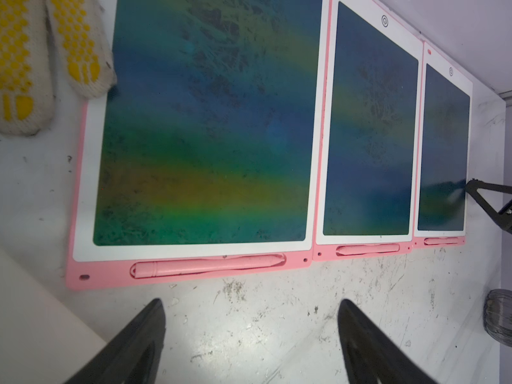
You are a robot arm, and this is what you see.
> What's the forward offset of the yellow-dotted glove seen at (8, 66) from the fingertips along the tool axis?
About 6.1 centimeters.
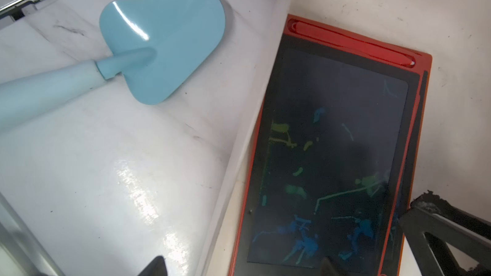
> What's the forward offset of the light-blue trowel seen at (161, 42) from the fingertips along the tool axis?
About 11.2 centimeters.
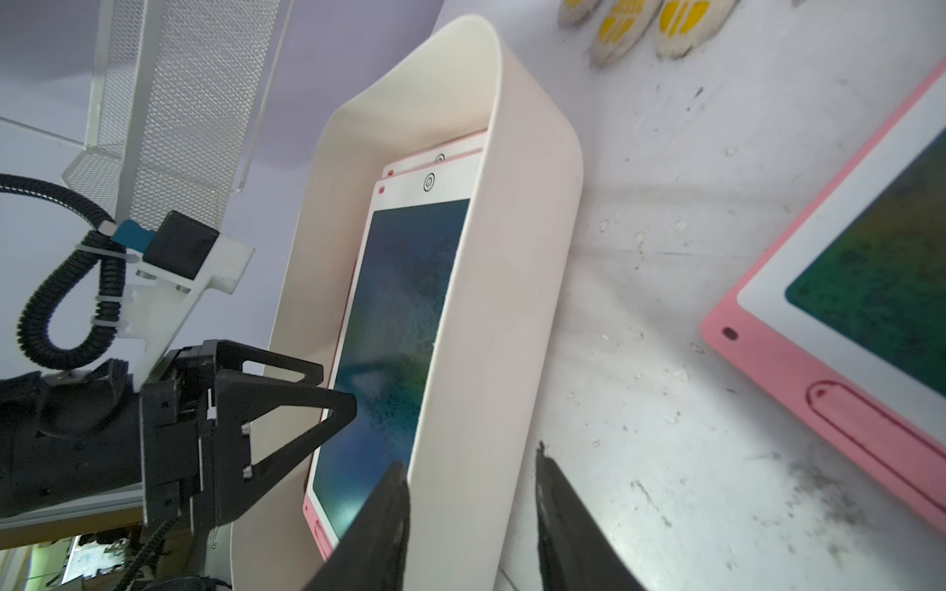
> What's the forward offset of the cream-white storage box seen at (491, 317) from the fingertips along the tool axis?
About 4.8 centimeters.
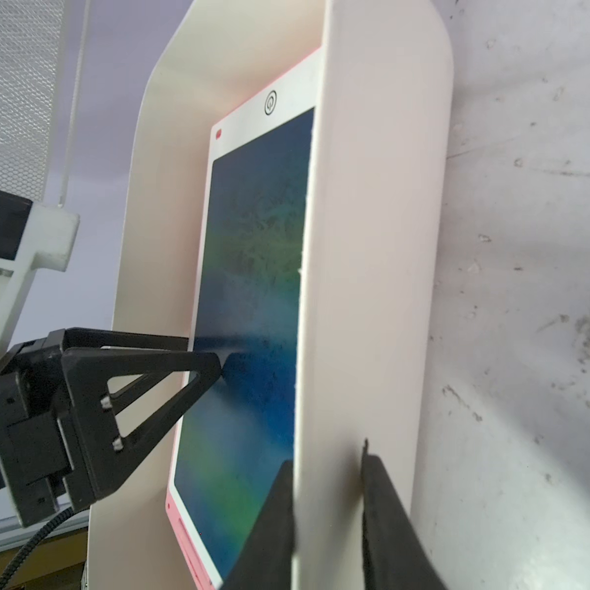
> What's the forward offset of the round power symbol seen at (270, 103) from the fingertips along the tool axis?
About 14.5 centimeters.
